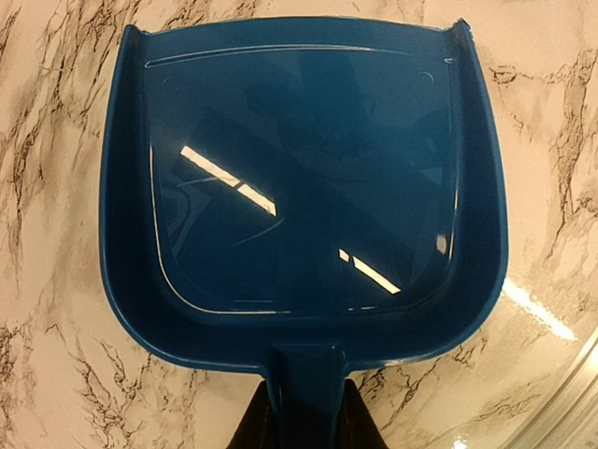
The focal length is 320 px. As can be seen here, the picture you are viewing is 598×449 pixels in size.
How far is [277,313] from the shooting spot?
0.100 meters

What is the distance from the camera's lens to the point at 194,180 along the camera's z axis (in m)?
0.100

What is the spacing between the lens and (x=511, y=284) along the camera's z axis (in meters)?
0.114

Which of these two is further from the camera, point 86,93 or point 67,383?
point 67,383

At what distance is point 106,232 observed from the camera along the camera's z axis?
0.257ft

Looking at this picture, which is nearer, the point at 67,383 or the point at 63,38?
the point at 63,38

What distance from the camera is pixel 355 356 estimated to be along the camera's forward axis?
0.077 metres

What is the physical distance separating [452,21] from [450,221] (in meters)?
0.080

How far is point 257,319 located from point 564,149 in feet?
0.473

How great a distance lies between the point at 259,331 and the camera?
0.093 metres

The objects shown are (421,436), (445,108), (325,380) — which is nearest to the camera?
(325,380)

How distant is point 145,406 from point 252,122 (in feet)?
0.501

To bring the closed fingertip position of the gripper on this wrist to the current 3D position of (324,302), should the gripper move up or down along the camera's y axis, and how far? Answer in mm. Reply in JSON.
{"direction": "up", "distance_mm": 30}

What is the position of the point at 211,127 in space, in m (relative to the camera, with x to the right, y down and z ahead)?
(-0.031, -0.035, 0.099)

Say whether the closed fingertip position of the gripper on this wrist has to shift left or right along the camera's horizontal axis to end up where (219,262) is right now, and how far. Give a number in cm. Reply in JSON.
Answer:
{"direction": "left", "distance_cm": 2.9}

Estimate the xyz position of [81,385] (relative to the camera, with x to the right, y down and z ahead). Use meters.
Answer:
(-0.133, 0.092, 0.140)

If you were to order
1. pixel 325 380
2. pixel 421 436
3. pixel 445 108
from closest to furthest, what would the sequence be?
1. pixel 325 380
2. pixel 445 108
3. pixel 421 436

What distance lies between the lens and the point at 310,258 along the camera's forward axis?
3.97 inches

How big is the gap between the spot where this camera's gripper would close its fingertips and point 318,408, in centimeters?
1.5

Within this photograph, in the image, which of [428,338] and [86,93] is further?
[86,93]

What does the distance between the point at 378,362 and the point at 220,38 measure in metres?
0.115

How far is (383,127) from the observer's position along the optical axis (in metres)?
0.100

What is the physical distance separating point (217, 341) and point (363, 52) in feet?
0.348

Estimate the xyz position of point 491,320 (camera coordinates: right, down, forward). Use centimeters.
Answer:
(8.2, 3.9, 11.8)

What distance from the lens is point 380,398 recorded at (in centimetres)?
12.7

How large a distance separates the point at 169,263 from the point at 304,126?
64 millimetres

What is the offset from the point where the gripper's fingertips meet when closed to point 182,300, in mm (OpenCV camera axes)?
(-42, -30, 6)
